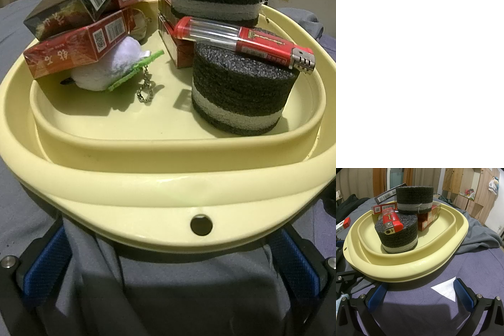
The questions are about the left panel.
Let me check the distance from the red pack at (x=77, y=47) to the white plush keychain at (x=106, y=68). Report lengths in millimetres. 26
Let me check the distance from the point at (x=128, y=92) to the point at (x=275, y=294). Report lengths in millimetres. 160
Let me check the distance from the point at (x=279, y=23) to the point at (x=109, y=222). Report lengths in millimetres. 228
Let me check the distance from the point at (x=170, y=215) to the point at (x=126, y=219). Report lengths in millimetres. 14
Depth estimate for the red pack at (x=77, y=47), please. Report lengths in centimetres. 10.4
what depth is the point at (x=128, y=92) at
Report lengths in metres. 0.156
